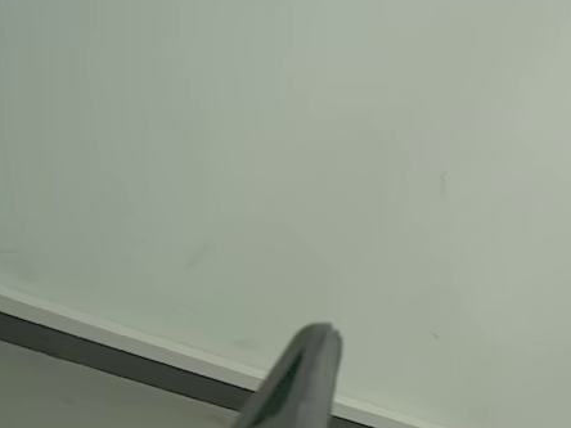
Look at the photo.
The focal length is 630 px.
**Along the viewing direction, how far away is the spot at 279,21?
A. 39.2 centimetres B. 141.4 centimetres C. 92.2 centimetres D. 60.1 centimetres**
D. 60.1 centimetres

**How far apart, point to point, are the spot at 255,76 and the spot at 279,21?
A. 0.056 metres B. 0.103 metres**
A. 0.056 metres

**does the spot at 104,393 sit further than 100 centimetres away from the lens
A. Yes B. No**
B. No

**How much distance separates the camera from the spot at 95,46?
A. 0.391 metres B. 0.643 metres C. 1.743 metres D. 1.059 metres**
B. 0.643 metres

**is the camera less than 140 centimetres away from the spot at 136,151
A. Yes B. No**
A. Yes

